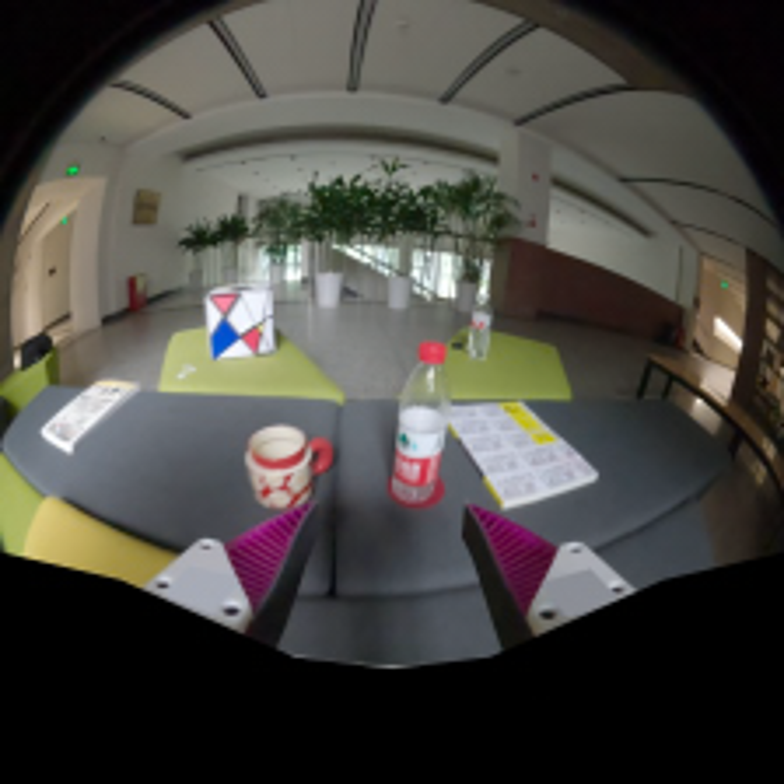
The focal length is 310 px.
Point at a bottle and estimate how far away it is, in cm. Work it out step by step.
Location: (421, 418)
Opposite edges: (401, 421), (447, 426)
Apparent size = sqrt((447 - 401)^2 + (426 - 421)^2) = 46 px
Physical size: about 5.8 cm
Depth = focal length * physical size / apparent size = 310 * 5.8 / 46 = 39.1 cm
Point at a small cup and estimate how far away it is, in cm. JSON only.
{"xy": [281, 467], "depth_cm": 36.2}
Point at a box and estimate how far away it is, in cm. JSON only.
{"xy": [239, 323], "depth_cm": 84.5}
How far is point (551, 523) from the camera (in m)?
0.40
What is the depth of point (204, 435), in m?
0.52
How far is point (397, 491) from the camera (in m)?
0.44
